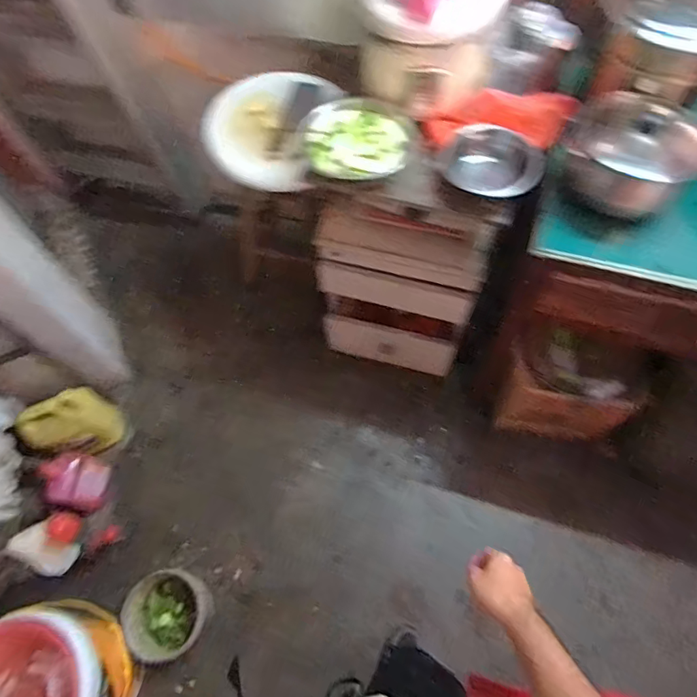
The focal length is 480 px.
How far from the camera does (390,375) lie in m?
1.631

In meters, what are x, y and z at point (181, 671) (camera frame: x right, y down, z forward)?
(-0.471, 0.911, 1.343)

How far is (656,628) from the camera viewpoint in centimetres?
136.6

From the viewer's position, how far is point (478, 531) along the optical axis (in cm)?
147.4

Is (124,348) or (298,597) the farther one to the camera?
(124,348)

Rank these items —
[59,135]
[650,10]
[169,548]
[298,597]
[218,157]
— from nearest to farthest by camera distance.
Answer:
[650,10] < [218,157] < [298,597] < [169,548] < [59,135]

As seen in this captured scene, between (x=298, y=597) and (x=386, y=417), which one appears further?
(x=386, y=417)

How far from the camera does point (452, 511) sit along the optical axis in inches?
58.37

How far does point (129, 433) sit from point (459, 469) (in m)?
1.129

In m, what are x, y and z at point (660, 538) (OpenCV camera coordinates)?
(0.906, 0.553, 1.386)

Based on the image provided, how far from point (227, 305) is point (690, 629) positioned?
177.1 cm

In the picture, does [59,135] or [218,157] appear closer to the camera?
[218,157]

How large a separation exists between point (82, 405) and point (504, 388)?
1.285 meters

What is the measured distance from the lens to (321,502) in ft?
5.037

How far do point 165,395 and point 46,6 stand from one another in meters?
1.261

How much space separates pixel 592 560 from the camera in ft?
4.750

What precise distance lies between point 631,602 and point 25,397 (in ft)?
6.167

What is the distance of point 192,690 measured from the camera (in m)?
1.304

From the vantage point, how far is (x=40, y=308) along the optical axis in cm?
132.6

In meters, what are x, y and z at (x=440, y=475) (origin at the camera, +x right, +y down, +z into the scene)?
(0.303, 0.420, 1.573)

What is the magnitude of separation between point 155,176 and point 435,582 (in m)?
1.794

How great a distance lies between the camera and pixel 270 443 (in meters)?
1.670

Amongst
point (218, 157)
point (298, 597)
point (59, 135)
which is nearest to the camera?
point (218, 157)
